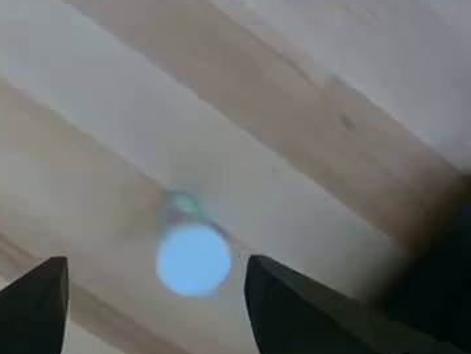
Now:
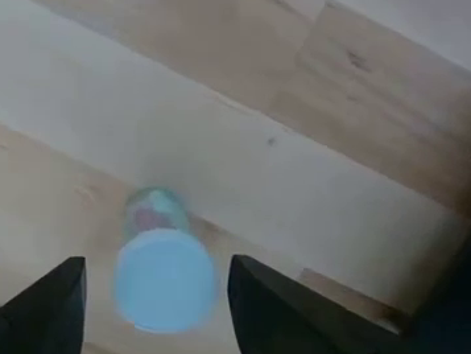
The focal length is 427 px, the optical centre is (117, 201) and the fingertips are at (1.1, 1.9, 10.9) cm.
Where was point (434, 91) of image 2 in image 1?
[401, 156]
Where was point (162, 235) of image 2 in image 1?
[194, 227]
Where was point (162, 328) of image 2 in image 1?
[191, 291]
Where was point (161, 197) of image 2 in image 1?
[185, 200]
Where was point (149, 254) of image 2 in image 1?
[184, 241]
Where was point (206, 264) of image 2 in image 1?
[225, 254]
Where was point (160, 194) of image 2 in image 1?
[184, 198]
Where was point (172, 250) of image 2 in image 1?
[201, 239]
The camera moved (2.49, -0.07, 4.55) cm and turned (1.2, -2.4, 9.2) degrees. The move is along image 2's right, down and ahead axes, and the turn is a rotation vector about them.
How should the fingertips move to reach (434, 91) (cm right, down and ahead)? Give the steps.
Match in image 1: (401, 156)
Lens distortion: small
Without the rotation = (401, 156) rotated by (-1.2, 2.4, -9.2) degrees = (416, 116)
Parallax in y = 116 − 91 = 25 px
Pixels from centre = 116 − 201 = -85 px
Depth = (focal length × move down − pixels from centre × move ahead) / parallax = (427 × (-0.07) − (-85) × 4.55) / 25 = (-29.89 − (-386.75)) / 25 = 356.86 / 25 = 14.3 cm
Right of the camera ≈ 10.8 cm
Down from the camera ≈ -3.7 cm
From the fingertips = (right, down, depth) − fingertips = (10.8, -3.7, 14.3) − (1.1, 1.9, 10.9) = (9.7, -5.6, 3.4) cm
Would the fingertips close on that exact spot? no
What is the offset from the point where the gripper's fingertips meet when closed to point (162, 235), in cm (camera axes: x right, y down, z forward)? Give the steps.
Match in image 1: (194, 227)
Lens distortion: small
Without the rotation = (194, 227) rotated by (-1.2, 2.4, -9.2) degrees = (217, 222)
Parallax in x = 217 − 162 = 55 px
Pixels from centre = 217 − 117 = 100 px
Depth = (focal length × move right − pixels from centre × move ahead) / parallax = (427 × 2.49 − 100 × 4.55) / 55 = (1063.23 − 455) / 55 = 608.23 / 55 = 11.1 cm
Right of the camera = (x − centre x) × depth / focal length = (162 − 117) × 11.1 / 427 = 1.2 cm
Down from the camera = (y − centre y) × depth / focal length = (235 − 201) × 11.1 / 427 = 0.9 cm
From the fingertips = (right, down, depth) − fingertips = (1.2, 0.9, 11.1) − (1.1, 1.9, 10.9) = (0.1, -1.0, 0.2) cm
Would the fingertips close on that exact spot? yes
